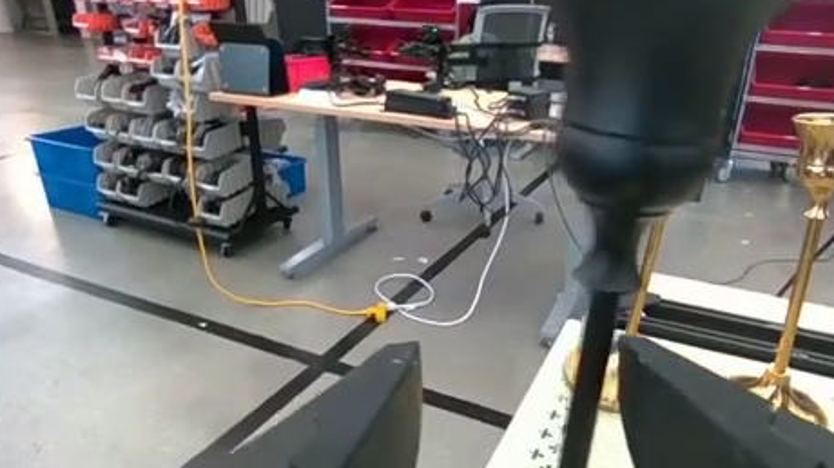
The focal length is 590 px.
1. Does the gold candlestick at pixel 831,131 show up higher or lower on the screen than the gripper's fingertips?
Higher.
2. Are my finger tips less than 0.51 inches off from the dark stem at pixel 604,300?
No.
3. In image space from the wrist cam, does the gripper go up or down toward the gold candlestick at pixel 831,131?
up
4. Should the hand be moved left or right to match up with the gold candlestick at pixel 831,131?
right
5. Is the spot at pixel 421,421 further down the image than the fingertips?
Yes.
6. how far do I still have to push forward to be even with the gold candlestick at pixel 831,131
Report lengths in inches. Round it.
6
